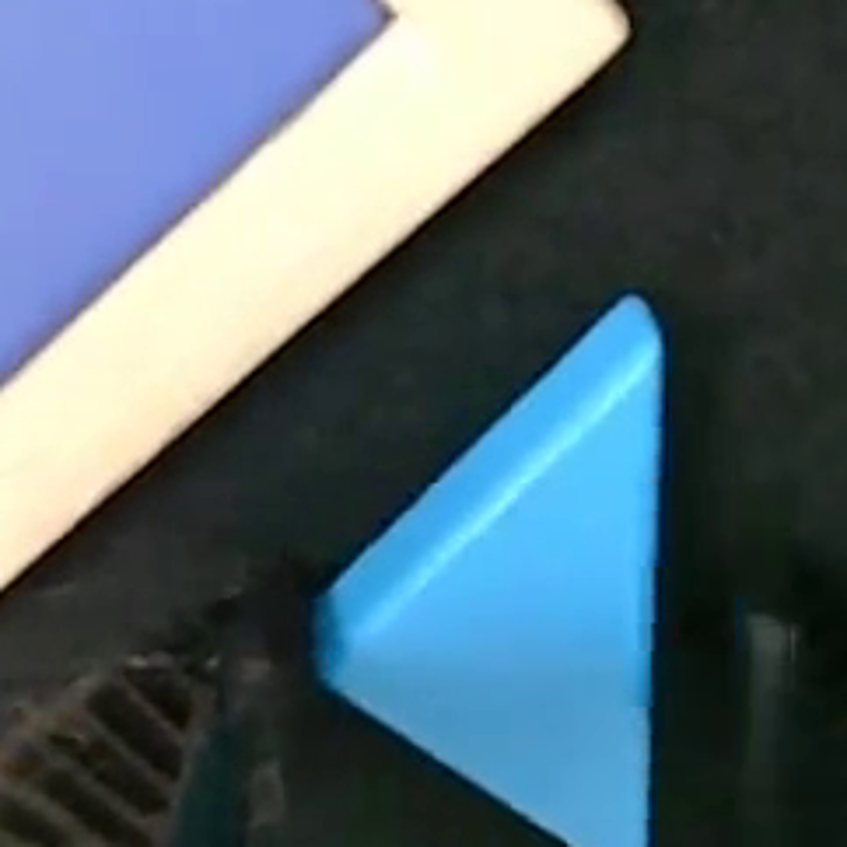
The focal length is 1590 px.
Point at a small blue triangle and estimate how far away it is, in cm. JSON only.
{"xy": [491, 621], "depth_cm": 10.9}
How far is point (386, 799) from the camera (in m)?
0.130
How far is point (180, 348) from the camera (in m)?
0.103
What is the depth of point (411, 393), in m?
0.113
